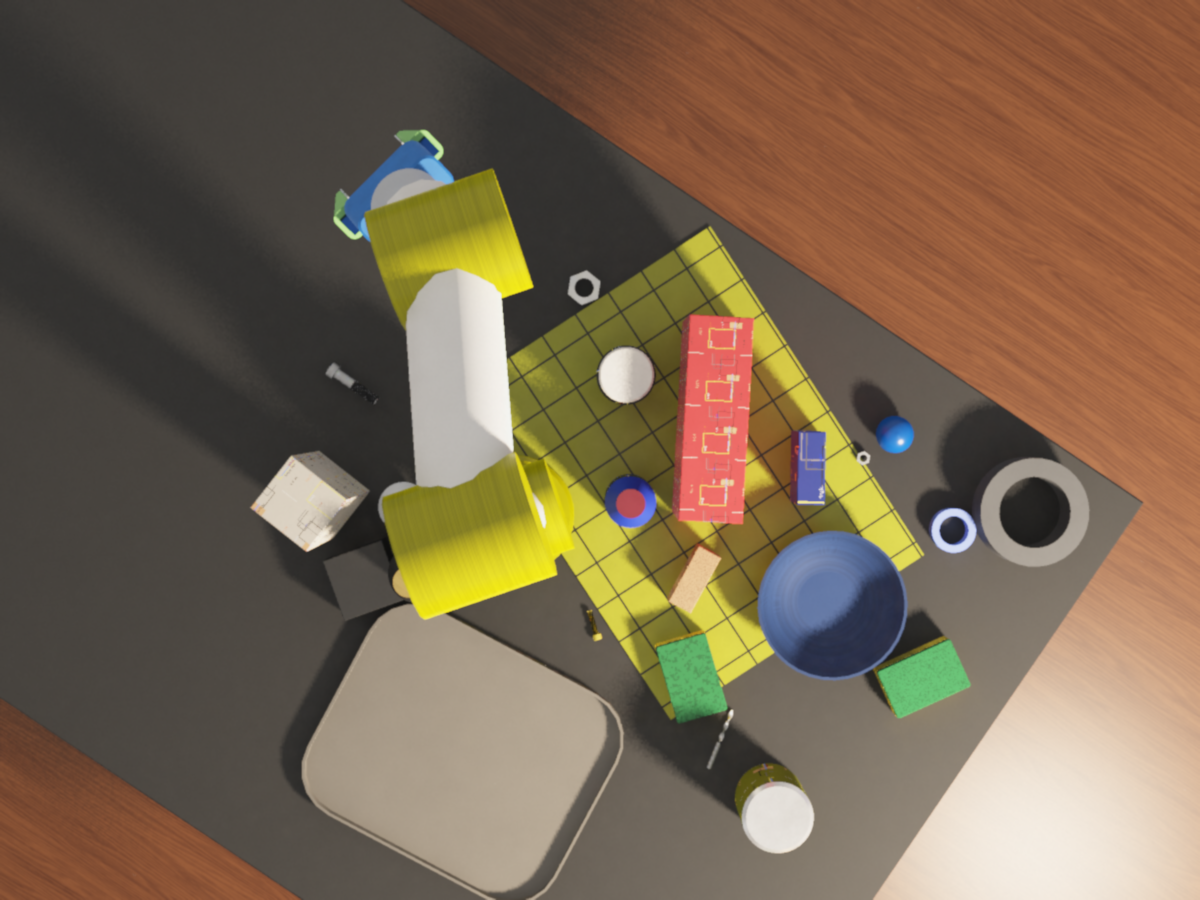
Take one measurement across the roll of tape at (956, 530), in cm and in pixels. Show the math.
Real size ≈ 5.0 cm
Edges: (929, 530), (975, 530)
Size in pixels = 975 − 929 = 46 px
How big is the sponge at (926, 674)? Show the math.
Real size ≈ 8.8 cm
Edges: (884, 693), (959, 660)
Size in pixels = √((959 − 884)² + (693 − 660)²) = 82 px
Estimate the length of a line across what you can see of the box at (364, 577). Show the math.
Real size ≈ 6.9 cm
Edges: (354, 548), (376, 609)
Size in pixels = √((376 − 354)² + (609 − 548)²) = 65 px
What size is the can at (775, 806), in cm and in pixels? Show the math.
Real size ≈ 7.2 cm
Edges: (742, 823), (804, 792)
Size in pixels = √((804 − 742)² + (823 − 792)²) = 69 px
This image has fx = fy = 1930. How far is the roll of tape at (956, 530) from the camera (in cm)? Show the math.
Depth = focal length × real size ÷ size in pixels = 1930 × 5.0 ÷ 46 = 209.8 cm
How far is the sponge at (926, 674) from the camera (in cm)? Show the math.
Depth = focal length × real size ÷ size in pixels = 1930 × 8.8 ÷ 82 = 207.1 cm
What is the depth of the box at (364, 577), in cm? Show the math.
Depth = focal length × real size ÷ size in pixels = 1930 × 6.9 ÷ 65 = 204.9 cm
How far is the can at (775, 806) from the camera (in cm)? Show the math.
Depth = focal length × real size ÷ size in pixels = 1930 × 7.2 ÷ 69 = 201.4 cm
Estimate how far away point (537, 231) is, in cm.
208.7
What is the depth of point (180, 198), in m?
2.086
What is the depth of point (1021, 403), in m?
2.911
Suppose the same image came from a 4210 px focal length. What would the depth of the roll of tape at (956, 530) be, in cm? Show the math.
Depth = focal length × real size ÷ size in pixels = 4210 × 5.0 ÷ 46 = 457.6 cm
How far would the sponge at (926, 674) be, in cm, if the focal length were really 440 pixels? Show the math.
Depth = focal length × real size ÷ size in pixels = 440 × 8.8 ÷ 82 = 47.2 cm
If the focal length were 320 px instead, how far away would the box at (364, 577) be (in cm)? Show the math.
Depth = focal length × real size ÷ size in pixels = 320 × 6.9 ÷ 65 = 34.0 cm
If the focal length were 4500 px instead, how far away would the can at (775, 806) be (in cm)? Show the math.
Depth = focal length × real size ÷ size in pixels = 4500 × 7.2 ÷ 69 = 469.6 cm
